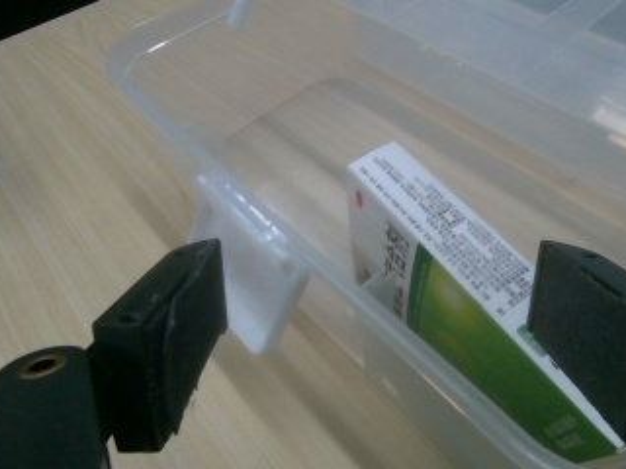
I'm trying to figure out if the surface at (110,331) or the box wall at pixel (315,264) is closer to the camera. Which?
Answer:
surface at (110,331)
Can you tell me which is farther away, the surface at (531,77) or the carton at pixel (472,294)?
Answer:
surface at (531,77)
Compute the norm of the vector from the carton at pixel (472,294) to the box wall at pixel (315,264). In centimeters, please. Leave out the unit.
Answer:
5.7
